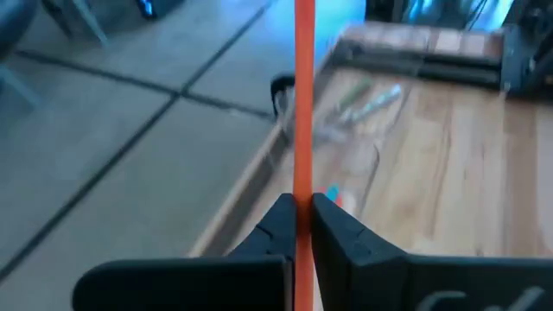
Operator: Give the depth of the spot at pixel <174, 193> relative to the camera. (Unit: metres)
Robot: 1.57 meters
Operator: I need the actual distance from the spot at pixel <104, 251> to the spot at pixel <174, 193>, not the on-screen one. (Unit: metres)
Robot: 0.45 meters
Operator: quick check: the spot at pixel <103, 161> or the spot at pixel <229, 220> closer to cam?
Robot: the spot at pixel <229, 220>
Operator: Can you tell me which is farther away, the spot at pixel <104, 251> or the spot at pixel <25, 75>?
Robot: the spot at pixel <25, 75>
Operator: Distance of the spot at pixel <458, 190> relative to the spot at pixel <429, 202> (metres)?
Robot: 0.05 meters
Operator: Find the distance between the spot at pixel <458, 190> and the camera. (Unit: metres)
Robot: 0.39 meters
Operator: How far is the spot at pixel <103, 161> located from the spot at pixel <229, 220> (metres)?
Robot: 1.78 meters
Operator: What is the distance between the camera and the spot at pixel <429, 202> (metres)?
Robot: 0.39 meters
